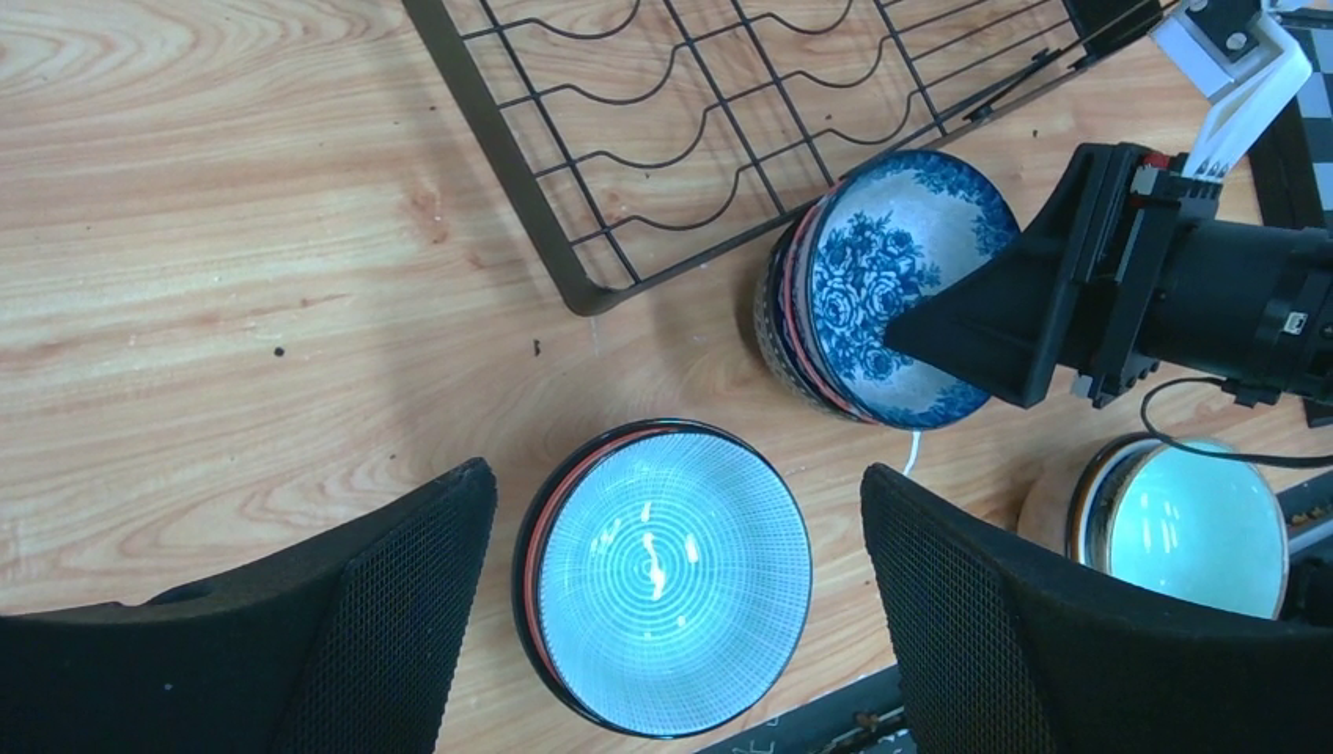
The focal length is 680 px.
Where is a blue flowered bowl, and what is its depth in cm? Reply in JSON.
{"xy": [918, 223], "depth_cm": 32.4}
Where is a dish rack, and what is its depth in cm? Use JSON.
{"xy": [733, 98], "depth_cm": 37.7}
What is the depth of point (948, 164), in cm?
29.1
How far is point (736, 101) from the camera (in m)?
0.381
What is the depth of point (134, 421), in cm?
27.2
